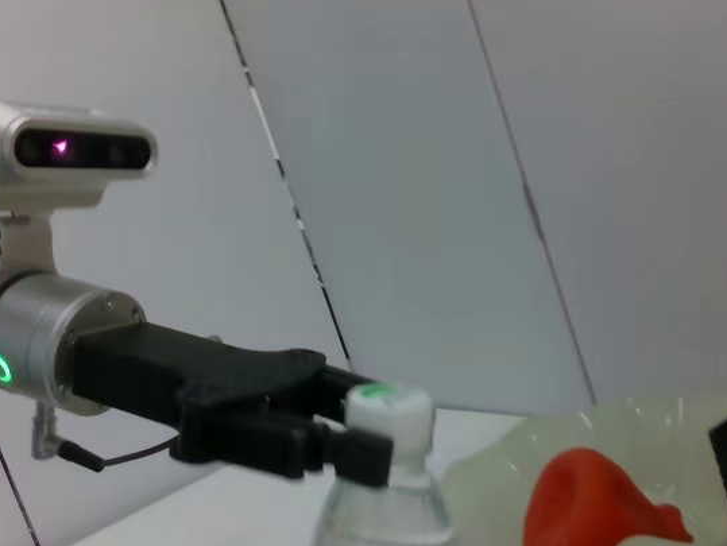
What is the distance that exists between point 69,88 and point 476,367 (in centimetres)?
52.1

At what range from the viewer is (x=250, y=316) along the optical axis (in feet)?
3.204

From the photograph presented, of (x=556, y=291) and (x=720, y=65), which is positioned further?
(x=556, y=291)

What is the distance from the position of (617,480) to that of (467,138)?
13.67 inches

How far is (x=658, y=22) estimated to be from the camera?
1.696 feet

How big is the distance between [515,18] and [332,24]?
246 millimetres

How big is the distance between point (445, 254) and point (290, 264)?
11.00 inches

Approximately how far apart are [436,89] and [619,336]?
0.259 m

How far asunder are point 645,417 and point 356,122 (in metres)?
0.420

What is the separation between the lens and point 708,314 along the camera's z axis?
1.827 ft

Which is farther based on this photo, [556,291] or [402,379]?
[402,379]

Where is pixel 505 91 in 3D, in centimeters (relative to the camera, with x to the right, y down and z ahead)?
(11.0, -14.2, 64.2)

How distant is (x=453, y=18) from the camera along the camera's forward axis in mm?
662

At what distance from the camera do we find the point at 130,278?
908mm

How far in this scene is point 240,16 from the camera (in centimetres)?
95.0

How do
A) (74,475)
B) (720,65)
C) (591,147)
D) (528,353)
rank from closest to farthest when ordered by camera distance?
1. (720,65)
2. (591,147)
3. (528,353)
4. (74,475)

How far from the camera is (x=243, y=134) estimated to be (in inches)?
38.49

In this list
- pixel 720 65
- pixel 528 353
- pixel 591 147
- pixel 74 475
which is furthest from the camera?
pixel 74 475

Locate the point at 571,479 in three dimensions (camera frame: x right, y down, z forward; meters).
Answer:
(0.113, 0.113, 0.445)

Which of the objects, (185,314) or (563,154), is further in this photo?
(185,314)

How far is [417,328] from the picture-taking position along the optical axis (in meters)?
0.869

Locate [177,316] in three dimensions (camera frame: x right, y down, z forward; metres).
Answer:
(-0.213, 0.049, 0.934)

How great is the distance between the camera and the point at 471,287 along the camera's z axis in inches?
30.12
